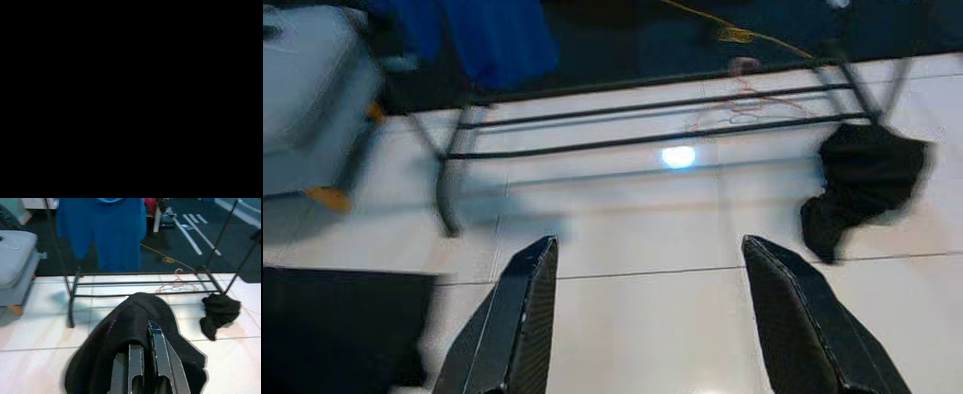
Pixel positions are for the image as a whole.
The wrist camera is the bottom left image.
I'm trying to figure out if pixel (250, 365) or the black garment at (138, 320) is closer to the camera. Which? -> the black garment at (138, 320)
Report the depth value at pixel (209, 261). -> 1.212m
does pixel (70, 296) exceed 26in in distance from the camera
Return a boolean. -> true
